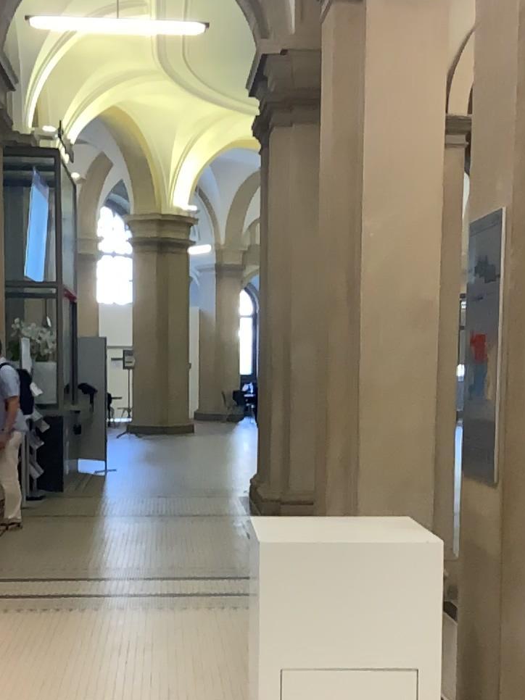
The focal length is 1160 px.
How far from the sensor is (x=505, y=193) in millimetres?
3818

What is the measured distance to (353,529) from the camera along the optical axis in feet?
12.2

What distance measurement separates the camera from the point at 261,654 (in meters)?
3.66

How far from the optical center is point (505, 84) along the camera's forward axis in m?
3.85
